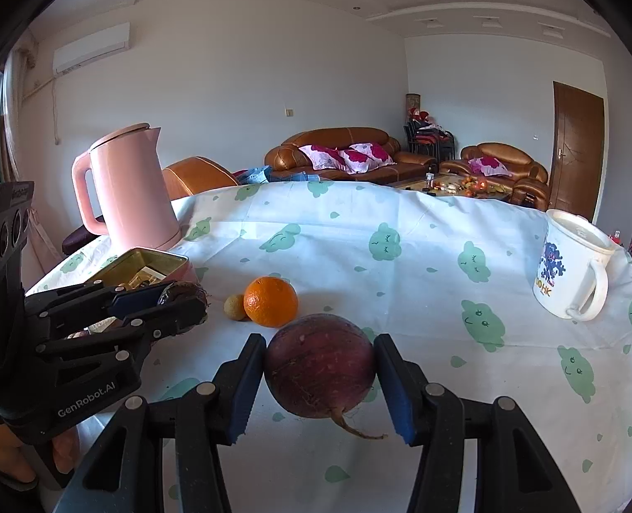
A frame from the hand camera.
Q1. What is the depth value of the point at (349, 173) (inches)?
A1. Looks like 92.2 inches.

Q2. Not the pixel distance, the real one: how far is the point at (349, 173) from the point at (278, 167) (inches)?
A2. ~27.8 inches

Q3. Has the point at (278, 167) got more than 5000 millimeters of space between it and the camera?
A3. no

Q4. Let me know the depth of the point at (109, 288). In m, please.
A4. 0.130 meters from the camera.

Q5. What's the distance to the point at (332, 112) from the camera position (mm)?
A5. Estimated at 2959 millimeters.

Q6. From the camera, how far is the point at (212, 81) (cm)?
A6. Depth: 197.4 centimeters.

